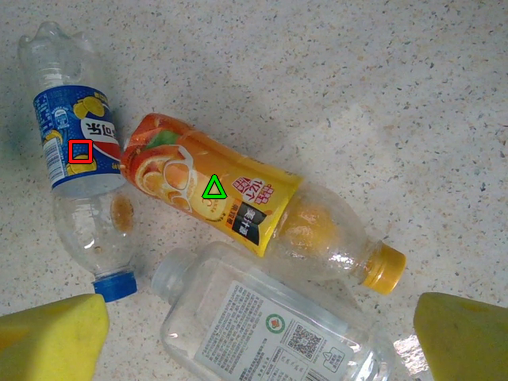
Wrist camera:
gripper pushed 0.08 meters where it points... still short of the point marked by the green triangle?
yes
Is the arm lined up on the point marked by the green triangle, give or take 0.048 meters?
yes
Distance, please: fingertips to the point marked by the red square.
0.207 meters
